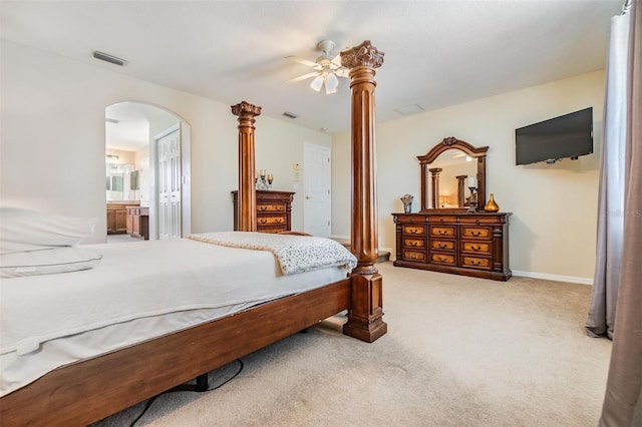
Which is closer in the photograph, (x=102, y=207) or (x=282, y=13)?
(x=282, y=13)

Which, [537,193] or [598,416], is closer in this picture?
[598,416]

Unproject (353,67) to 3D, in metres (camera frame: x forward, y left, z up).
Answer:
(2.19, -0.24, 1.08)

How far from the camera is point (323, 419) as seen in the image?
4.26 ft

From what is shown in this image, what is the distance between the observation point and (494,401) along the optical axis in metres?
1.42

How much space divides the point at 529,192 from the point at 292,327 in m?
3.91

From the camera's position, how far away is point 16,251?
111 centimetres

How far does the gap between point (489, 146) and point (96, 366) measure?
16.1 ft

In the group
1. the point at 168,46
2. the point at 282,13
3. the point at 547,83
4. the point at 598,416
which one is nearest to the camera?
the point at 598,416

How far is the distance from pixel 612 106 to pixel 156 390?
3.24 metres

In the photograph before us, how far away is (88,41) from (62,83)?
651mm

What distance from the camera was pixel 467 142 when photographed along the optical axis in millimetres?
4566

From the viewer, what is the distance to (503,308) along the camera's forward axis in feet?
9.05

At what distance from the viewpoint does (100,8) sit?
2.35 m

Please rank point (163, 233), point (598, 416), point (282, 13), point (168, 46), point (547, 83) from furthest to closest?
point (163, 233), point (547, 83), point (168, 46), point (282, 13), point (598, 416)

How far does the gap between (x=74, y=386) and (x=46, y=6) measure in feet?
9.50

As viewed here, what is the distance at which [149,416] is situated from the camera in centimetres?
132

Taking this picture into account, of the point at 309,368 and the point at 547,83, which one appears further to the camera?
the point at 547,83

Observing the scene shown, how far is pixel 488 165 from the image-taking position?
4.41 metres

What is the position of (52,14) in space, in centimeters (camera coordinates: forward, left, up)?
(242, 219, 163)

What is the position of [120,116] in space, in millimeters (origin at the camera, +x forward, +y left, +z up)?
(5617, 3796, 1836)

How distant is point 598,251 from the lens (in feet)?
7.18

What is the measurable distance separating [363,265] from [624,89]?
2.18 meters
